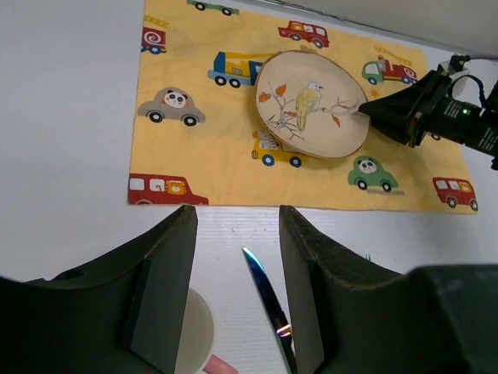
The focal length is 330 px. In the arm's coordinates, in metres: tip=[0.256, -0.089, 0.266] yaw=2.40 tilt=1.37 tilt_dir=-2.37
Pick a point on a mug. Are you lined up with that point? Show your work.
Mug: pixel (197, 340)
Going straight down, the gripper lands at: (177, 290)
Offset right in the picture ≈ 0.013 m
Offset up in the picture ≈ -0.051 m
Picture right, in the arm's axes = (cos(yaw), sin(yaw)) = (cos(2.40), sin(2.40)) = (-0.737, 0.675)
Picture up, in the arm's axes = (-sin(yaw), cos(yaw)) = (-0.675, -0.737)
Move = offset right × picture right + offset up × picture up = 0.013 × (-0.737, 0.675) + (-0.051) × (-0.675, -0.737) = (0.025, 0.046) m
Target = tip + move = (0.256, -0.089) + (0.025, 0.046) = (0.281, -0.043) m
Length of the move = √(0.025² + 0.046²) = 0.052 m
Lined up (within 0.02 m)? 0.052 ≥ 0.02, so no
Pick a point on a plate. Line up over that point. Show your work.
Plate: pixel (310, 103)
Going straight down, the gripper lands at: (177, 290)
Offset right in the picture ≈ 0.180 m
Offset up in the picture ≈ 0.290 m
Picture right, in the arm's axes = (cos(yaw), sin(yaw)) = (cos(2.40), sin(2.40)) = (-0.737, 0.675)
Picture up, in the arm's axes = (-sin(yaw), cos(yaw)) = (-0.675, -0.737)
Move = offset right × picture right + offset up × picture up = 0.180 × (-0.737, 0.675) + 0.290 × (-0.675, -0.737) = (-0.328, -0.092) m
Target = tip + move = (0.256, -0.089) + (-0.328, -0.092) = (-0.072, -0.181) m
Length of the move = √((-0.328)² + (-0.092)²) = 0.341 m
Lined up to begin with (within 0.02 m)? 0.341 ≥ 0.02, so no
